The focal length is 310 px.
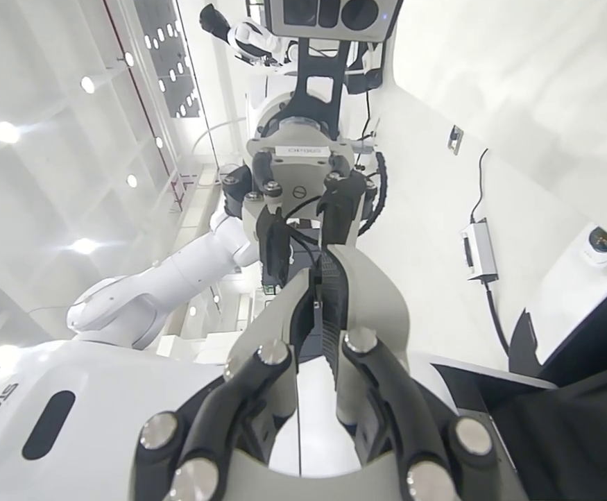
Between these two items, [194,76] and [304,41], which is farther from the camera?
[194,76]

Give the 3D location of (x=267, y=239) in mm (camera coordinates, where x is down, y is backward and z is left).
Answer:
(-5, -152, 17)

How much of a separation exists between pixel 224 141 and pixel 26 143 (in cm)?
373.1

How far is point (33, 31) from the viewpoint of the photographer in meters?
4.83

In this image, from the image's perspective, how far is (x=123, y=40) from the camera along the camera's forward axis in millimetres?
6461

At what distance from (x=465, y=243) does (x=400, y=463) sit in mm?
1563

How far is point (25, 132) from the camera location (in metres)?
4.55

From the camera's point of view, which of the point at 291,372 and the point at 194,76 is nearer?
the point at 291,372

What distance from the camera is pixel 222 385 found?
0.08 meters

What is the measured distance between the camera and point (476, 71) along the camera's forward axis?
0.32m

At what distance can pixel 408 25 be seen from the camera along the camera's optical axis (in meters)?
0.50

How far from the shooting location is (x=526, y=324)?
69.9 centimetres

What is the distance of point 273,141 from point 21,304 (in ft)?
18.00

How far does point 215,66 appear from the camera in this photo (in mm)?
6673

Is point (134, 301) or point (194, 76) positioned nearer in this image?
point (134, 301)

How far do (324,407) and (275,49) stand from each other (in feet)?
9.23

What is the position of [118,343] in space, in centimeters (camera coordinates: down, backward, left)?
(15.3, -50.4, 29.7)
